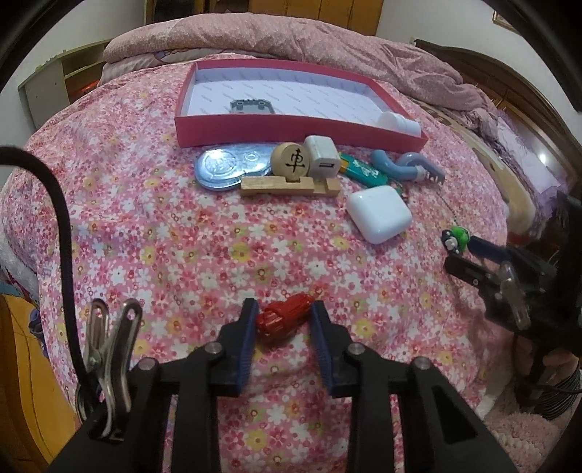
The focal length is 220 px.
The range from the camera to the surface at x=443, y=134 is 313mm.
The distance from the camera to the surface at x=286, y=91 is 246mm.
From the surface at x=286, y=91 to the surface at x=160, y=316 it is 294mm.
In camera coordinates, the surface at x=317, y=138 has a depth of 166mm.
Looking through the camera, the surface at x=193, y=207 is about 147mm away.
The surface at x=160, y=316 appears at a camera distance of 113mm.
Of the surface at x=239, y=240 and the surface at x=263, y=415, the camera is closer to the surface at x=263, y=415.
